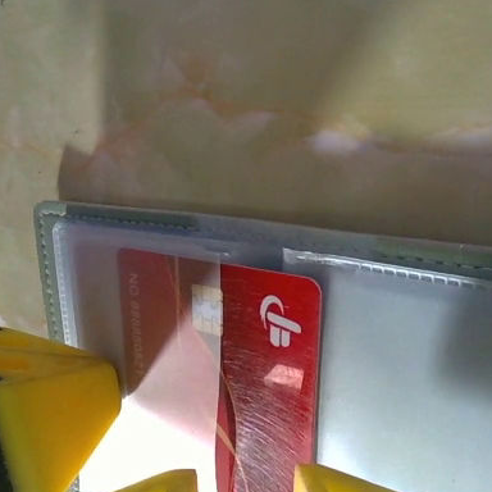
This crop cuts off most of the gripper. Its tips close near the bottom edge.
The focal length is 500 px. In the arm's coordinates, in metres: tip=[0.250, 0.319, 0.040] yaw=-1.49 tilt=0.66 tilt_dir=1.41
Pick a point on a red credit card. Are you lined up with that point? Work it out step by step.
Red credit card: at (272, 410)
Going straight down, the gripper lands at: (296, 445)
Offset right in the picture ~ -0.005 m
Offset up in the picture ~ 0.006 m
Picture right, in the arm's axes = (cos(yaw), sin(yaw)) = (cos(-1.49), sin(-1.49)) = (0.081, -0.997)
Picture up, in the arm's axes = (-sin(yaw), cos(yaw)) = (0.997, 0.081)
Move = offset right * picture right + offset up * picture up = -0.005 * (0.081, -0.997) + 0.006 * (0.997, 0.081) = (0.006, 0.005) m
New position = tip + move = (0.250, 0.319) + (0.006, 0.005) = (0.256, 0.324) m
Distance to move = sqrt(0.006**2 + 0.005**2) = 0.008 m
Lined up (within 0.02 m)? 0.008 < 0.02, so yes
